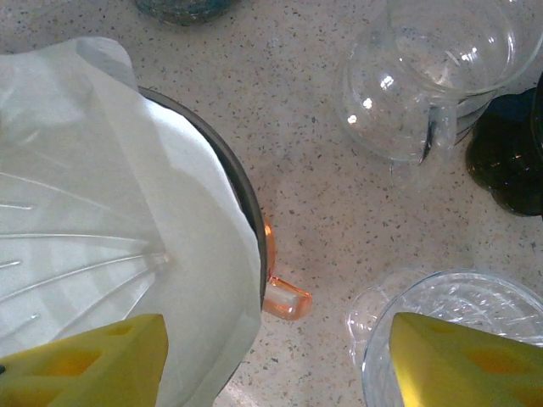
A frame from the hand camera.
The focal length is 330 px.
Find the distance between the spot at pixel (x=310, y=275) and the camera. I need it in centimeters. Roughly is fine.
25 centimetres
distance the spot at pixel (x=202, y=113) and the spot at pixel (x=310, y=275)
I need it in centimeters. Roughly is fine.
15 centimetres
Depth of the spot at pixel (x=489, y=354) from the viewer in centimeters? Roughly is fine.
7 centimetres
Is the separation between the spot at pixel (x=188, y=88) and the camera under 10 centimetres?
Nope
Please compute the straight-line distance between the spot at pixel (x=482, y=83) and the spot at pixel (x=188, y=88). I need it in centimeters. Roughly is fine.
23 centimetres
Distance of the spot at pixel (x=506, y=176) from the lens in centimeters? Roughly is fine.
24 centimetres
